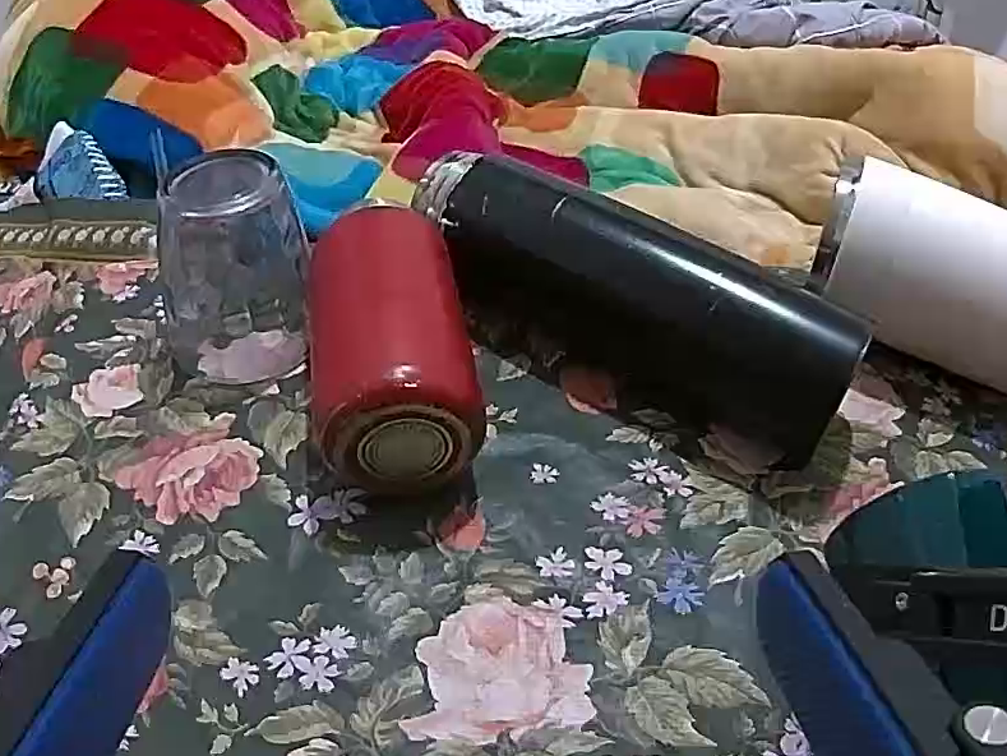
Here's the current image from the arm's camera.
Operator: Sweeping your eyes across the image from left to right, which do you reach first, the black flask at 642,304 or the teal cup?
Robot: The black flask.
Operator: Which of the black flask at 642,304 or the teal cup survives longer if the picture is cropped upward from its bottom?
Robot: The black flask.
Operator: If the teal cup gets picked up only if it is not closer to the camera than the white flask at 948,272, does the teal cup get picked up?
Robot: No.
Operator: If you crop this photo a little at a time from the top edge, which of the black flask at 642,304 or the teal cup gets cut off first?
Robot: The black flask.
Operator: Scanning the photo from left to right, which object comes up first: the black flask at 642,304 or the white flask at 948,272?
Robot: The black flask.
Operator: If you extend the line from the red flask at 393,362 through the teal cup beyond the teal cup, does it keep heading right or left horizontally?
Robot: Right.
